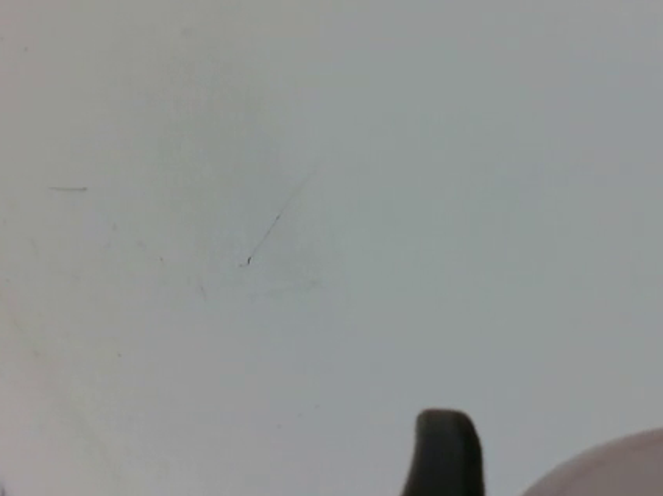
Of pixel (81, 256) and pixel (632, 7), the one with the larger depth is pixel (81, 256).
The 3D distance between pixel (81, 256) and pixel (3, 470) comes to 11.5 inches.
The nearer to the camera, of pixel (609, 122) and pixel (278, 386), is pixel (609, 122).
As for pixel (473, 175) and pixel (662, 336), the farther away is pixel (662, 336).
Pixel (3, 470) is at a depth of 36.9 inches.
